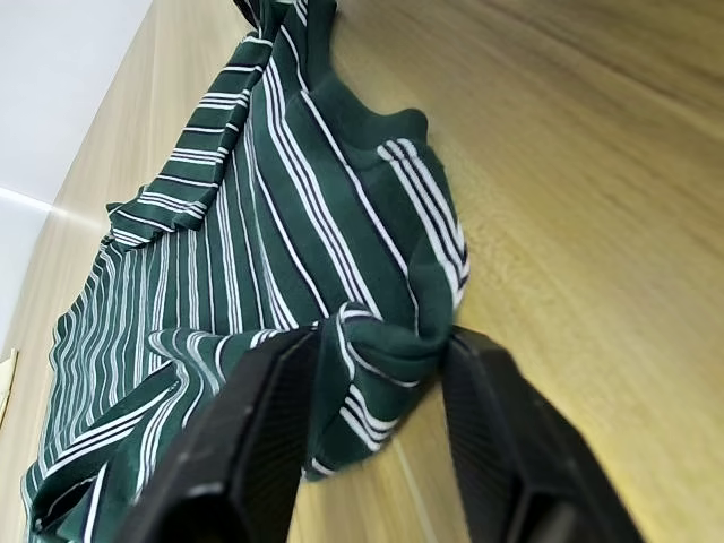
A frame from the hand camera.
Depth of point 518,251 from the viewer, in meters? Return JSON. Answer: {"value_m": 0.096}
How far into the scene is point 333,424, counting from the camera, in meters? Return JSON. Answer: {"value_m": 0.105}
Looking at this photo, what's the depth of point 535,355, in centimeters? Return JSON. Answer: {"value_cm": 8.6}
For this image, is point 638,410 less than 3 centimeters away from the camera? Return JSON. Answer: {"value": false}
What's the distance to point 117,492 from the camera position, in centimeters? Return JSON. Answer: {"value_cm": 15.9}
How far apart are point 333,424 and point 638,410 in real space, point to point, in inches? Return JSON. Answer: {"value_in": 3.0}
